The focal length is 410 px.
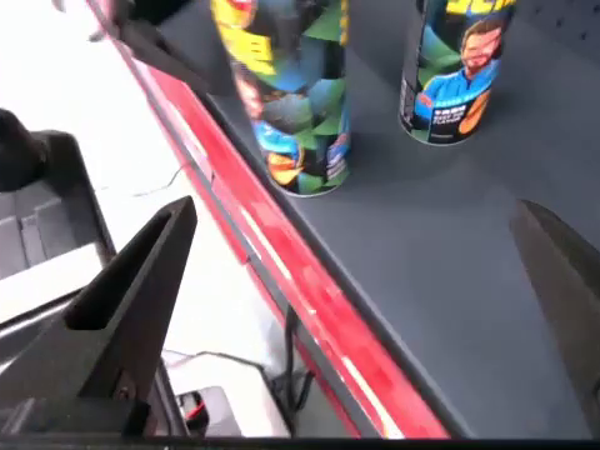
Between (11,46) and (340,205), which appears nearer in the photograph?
(340,205)

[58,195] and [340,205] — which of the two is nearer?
[340,205]

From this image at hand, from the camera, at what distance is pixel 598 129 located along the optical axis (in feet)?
0.98

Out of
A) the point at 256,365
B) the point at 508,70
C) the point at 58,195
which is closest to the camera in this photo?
the point at 508,70

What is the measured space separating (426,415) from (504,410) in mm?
41

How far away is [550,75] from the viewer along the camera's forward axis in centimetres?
33.2

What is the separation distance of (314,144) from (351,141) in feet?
0.28

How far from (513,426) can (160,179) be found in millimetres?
1527

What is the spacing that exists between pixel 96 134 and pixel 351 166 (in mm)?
1713

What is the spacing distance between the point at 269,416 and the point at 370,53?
0.93 m

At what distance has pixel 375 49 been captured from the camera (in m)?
0.38

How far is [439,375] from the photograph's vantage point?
0.746ft

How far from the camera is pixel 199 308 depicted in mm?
1248

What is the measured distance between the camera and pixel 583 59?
0.34 m

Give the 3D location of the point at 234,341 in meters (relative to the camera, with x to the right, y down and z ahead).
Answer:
(-0.185, 0.332, 1.175)

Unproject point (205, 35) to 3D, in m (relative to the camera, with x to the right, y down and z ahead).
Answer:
(-0.096, -0.193, 0.424)

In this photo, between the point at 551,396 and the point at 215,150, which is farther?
the point at 215,150

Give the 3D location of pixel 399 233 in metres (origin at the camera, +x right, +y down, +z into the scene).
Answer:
(0.068, 0.006, 0.277)

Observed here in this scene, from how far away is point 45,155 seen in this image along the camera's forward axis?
1.849 feet

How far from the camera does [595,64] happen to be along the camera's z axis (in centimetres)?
33.2

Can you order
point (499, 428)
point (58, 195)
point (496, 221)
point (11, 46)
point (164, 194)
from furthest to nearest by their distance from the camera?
1. point (11, 46)
2. point (164, 194)
3. point (58, 195)
4. point (496, 221)
5. point (499, 428)

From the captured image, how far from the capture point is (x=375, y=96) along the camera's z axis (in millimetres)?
346

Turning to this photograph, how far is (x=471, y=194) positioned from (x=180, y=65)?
0.874ft
